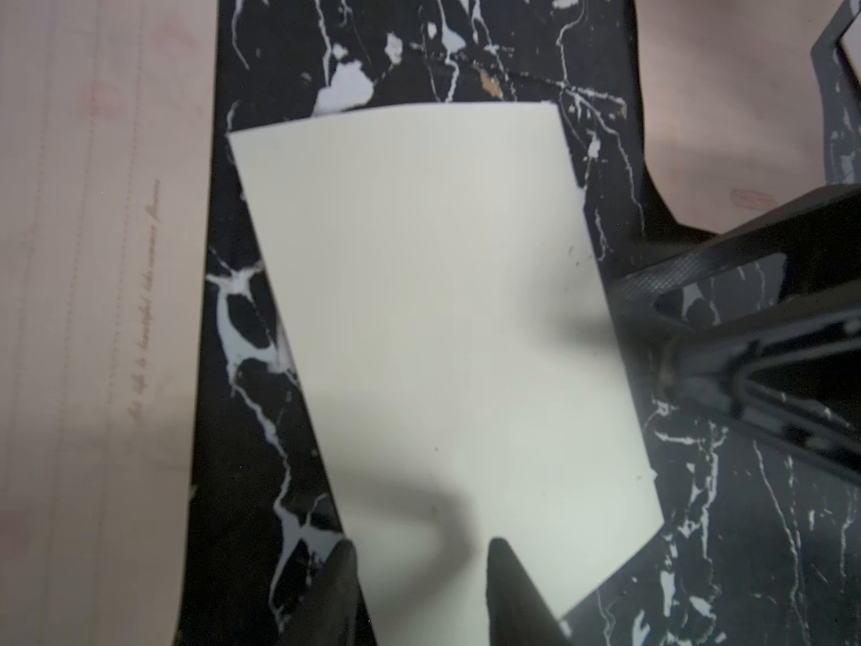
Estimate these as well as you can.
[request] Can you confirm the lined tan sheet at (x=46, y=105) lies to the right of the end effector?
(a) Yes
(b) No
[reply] b
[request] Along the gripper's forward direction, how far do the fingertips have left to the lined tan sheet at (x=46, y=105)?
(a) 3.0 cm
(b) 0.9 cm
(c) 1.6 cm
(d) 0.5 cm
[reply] a
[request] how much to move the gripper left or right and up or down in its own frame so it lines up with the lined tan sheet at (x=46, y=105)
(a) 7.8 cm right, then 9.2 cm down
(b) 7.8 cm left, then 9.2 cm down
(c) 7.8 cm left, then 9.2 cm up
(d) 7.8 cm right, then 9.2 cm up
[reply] c
